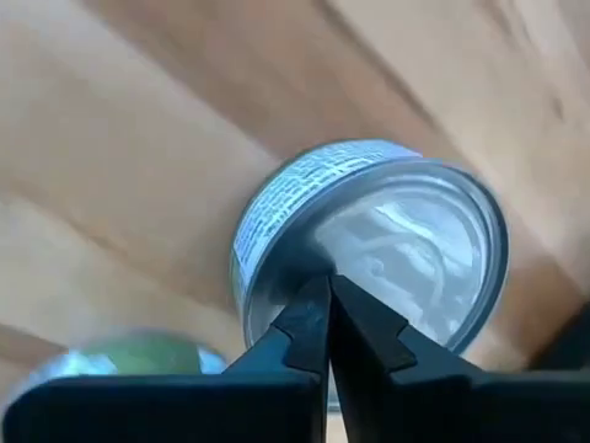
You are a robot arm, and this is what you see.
### Give the 3D distance separating the spot at <37, 279> and the spot at <0, 417>. [inches] No need to be exact. Write numbers in words.
two inches

### Give the 3D distance separating the spot at <157, 148> and the spot at <252, 147>. [inches] No need to be exact. Write numbers in words.
one inch

### Give the 3D distance separating the spot at <235, 138> and the spot at <578, 113>. [inches] No need to be exact. Write numbers in words.
five inches

### How far into the scene is the spot at <157, 148>, counting from the camera (inches)? No need to be exact. Write numbers in words.
four inches

